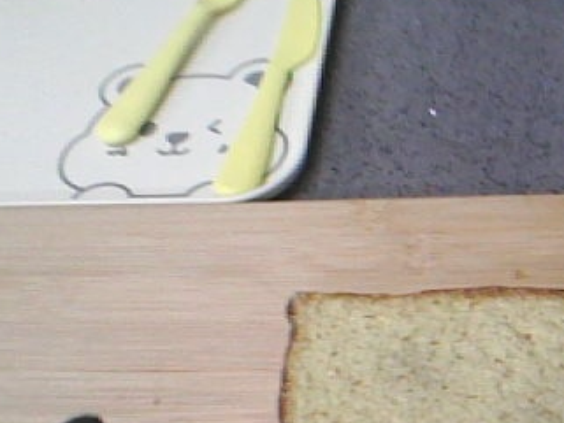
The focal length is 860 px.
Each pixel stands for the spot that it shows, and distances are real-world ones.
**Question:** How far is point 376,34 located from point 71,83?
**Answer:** About 17.1 cm

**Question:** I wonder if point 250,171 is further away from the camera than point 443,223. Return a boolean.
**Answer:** True

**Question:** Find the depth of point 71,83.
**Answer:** About 49.9 cm

